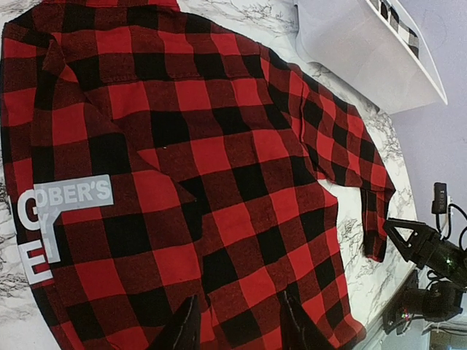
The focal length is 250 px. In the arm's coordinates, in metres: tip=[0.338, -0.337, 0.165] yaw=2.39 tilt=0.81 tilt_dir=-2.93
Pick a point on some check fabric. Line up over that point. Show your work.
Check fabric: at (214, 138)
Spot straight below the gripper: (164, 265)
Gap right in the picture ≈ 0.055 m
Gap up in the picture ≈ 0.133 m
Picture right, in the arm's axes = (cos(yaw), sin(yaw)) = (cos(2.39), sin(2.39)) = (-0.731, 0.683)
Picture up, in the arm's axes = (-sin(yaw), cos(yaw)) = (-0.683, -0.731)
Move = gap right × picture right + gap up × picture up = 0.055 × (-0.731, 0.683) + 0.133 × (-0.683, -0.731) = (-0.131, -0.060) m
Target = tip + move = (0.338, -0.337) + (-0.131, -0.060) = (0.207, -0.397) m
Distance to move = √((-0.131)² + (-0.060)²) = 0.144 m
Lined up before the move (within 0.02 m)? 0.144 ≥ 0.02, so no
